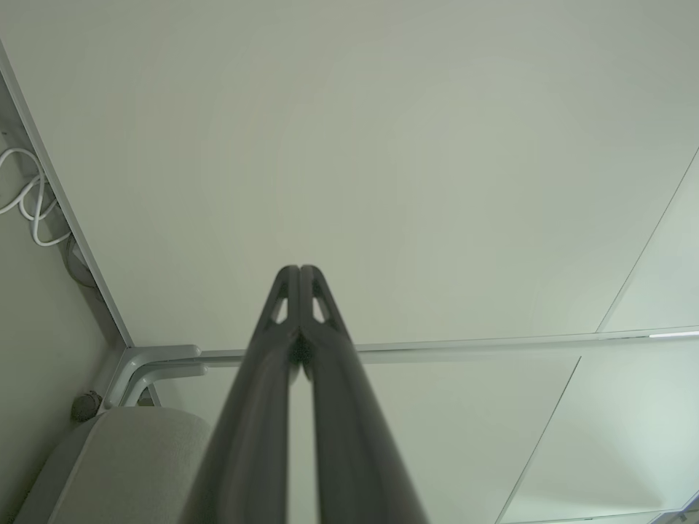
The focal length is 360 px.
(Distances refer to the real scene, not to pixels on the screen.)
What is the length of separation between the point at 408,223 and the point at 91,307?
743mm

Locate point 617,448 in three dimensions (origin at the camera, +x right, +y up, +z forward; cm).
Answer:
(93.2, -65.2, 133.3)

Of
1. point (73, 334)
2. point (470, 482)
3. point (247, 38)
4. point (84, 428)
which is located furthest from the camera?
point (470, 482)

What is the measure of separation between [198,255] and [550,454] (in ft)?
4.45

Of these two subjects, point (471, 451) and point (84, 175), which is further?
point (471, 451)

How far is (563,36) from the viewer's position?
0.55 m

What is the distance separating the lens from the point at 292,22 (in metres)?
0.49

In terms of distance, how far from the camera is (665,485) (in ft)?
5.18

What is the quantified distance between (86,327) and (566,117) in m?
1.05

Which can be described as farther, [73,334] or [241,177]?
[73,334]

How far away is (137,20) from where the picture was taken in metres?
0.46

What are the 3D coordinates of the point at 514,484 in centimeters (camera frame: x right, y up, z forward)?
(62.5, -84.9, 144.0)

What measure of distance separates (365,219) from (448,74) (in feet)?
0.91

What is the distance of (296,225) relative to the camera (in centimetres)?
68.4

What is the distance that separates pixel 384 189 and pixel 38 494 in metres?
0.77

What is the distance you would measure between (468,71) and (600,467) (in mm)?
1545

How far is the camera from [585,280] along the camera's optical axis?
33.49 inches

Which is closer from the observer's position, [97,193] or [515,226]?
[97,193]

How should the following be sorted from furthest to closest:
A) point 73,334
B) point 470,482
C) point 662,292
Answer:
point 470,482, point 662,292, point 73,334

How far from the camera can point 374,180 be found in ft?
2.13

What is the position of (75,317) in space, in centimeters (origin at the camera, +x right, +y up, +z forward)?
(-59.9, -12.4, 71.6)

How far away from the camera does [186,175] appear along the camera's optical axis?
0.60 metres

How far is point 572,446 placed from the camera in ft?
4.25
